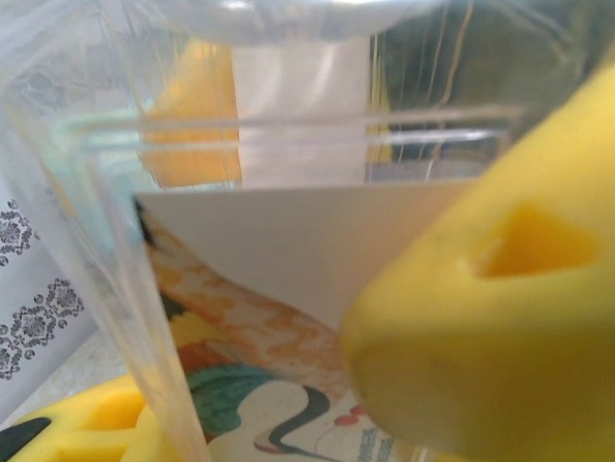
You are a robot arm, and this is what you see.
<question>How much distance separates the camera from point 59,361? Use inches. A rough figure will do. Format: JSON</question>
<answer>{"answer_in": 25}</answer>
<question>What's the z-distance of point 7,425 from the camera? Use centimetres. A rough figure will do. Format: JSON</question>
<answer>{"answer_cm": 55}</answer>
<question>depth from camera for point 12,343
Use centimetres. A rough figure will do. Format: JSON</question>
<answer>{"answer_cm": 58}</answer>
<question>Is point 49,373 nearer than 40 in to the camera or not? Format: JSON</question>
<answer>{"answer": true}</answer>
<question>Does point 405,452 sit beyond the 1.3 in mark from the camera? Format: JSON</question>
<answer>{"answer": true}</answer>
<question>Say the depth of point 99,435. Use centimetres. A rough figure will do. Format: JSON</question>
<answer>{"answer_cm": 6}</answer>
